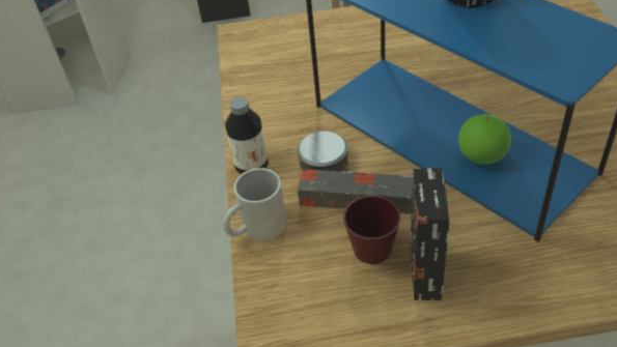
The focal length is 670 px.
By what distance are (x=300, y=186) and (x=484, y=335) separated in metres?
0.358

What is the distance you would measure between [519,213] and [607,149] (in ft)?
0.569

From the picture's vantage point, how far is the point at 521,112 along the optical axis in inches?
47.13

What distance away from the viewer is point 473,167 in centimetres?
110.3

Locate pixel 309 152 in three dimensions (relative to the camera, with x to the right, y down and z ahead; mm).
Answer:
(2, -35, 1121)

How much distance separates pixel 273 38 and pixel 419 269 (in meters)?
0.711

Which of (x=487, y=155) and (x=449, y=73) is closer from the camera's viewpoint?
(x=487, y=155)

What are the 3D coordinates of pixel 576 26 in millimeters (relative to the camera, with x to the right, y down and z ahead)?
(373, -205, 917)

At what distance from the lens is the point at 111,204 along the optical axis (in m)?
2.260

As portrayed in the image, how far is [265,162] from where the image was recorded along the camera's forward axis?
1.146 meters

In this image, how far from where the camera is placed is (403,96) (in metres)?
1.242

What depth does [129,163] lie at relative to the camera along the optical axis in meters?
2.393

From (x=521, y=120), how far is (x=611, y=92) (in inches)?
7.41

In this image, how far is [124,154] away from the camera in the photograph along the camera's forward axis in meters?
2.425

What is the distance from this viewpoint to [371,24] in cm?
142.9
